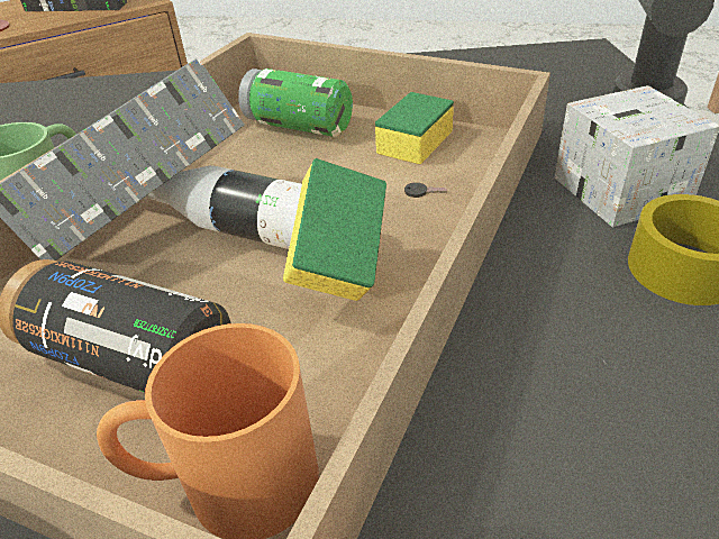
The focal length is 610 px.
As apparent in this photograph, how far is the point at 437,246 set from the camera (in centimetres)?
55.9

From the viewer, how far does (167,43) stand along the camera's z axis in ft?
4.566

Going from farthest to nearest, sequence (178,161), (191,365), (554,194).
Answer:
(554,194) → (178,161) → (191,365)

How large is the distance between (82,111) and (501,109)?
1.781ft

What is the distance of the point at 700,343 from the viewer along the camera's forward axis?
453 mm

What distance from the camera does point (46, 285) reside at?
43.6cm

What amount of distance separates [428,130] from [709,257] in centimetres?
31.9

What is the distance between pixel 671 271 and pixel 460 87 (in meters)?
0.353

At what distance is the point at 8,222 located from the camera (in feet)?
1.563

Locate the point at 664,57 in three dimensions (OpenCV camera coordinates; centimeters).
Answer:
(36.0, -25.0, 69.3)

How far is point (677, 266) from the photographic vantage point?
470 millimetres

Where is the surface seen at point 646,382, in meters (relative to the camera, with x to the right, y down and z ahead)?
(0.209, 0.082, 0.428)

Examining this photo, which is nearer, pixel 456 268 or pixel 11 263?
pixel 456 268

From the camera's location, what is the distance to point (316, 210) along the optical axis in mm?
466

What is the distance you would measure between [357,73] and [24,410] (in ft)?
1.733

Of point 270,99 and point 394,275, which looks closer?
point 394,275

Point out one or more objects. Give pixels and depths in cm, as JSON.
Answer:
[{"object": "box", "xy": [115, 162], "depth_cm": 50.9}, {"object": "jar", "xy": [100, 319], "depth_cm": 41.3}]

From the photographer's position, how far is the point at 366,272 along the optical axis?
0.460 meters
